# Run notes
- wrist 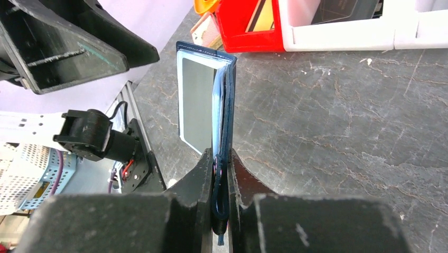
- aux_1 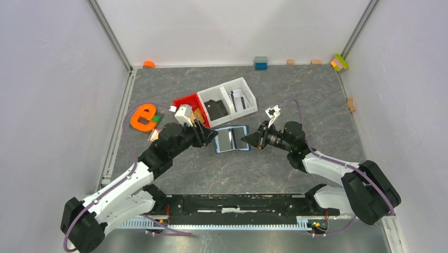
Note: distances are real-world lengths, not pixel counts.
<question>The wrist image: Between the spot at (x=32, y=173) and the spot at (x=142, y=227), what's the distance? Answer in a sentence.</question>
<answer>It comes to 33.8 in.</answer>
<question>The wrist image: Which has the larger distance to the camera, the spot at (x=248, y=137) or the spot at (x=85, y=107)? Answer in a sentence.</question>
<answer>It's the spot at (x=85, y=107).</answer>
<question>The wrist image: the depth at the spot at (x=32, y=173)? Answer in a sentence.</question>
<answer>Its depth is about 26.5 in.</answer>
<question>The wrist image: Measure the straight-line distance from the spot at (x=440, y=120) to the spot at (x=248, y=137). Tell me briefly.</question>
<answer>Roughly 7.8 in.</answer>
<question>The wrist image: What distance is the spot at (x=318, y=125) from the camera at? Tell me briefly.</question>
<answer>Estimated at 10.2 in.</answer>
